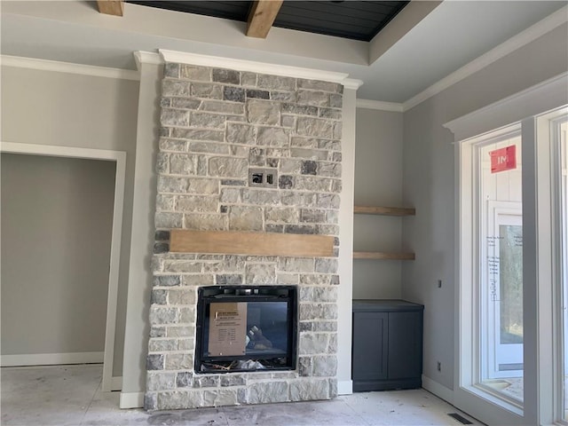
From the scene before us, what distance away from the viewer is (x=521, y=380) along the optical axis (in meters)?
3.26

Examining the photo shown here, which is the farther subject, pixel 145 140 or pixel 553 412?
pixel 145 140

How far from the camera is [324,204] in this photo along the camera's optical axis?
12.5 feet

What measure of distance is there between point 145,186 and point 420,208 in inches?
104

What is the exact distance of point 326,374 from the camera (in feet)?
12.1

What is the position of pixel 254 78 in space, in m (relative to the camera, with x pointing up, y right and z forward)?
(1.17, -0.26, 3.69)

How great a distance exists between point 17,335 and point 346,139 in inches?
154

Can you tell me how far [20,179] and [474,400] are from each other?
191 inches

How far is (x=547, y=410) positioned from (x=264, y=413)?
6.49 feet

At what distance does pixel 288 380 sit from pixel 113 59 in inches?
123

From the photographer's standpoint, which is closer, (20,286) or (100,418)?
(100,418)

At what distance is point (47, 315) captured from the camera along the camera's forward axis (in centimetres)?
450

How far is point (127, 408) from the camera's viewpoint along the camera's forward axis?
3.33m

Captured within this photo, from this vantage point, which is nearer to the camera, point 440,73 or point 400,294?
point 440,73

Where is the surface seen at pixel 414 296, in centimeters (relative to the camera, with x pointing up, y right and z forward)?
(-85, 132, 429)

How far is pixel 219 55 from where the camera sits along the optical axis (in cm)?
353

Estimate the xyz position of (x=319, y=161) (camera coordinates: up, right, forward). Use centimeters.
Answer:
(46, 32, 382)

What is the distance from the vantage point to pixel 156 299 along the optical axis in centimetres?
339

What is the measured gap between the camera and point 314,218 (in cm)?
376

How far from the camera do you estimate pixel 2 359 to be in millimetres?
4312

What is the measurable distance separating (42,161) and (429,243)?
4.13 m

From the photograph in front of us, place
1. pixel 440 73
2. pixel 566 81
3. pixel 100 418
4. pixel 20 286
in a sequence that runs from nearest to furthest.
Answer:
pixel 566 81, pixel 100 418, pixel 440 73, pixel 20 286

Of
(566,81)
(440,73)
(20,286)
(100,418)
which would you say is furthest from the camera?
(20,286)
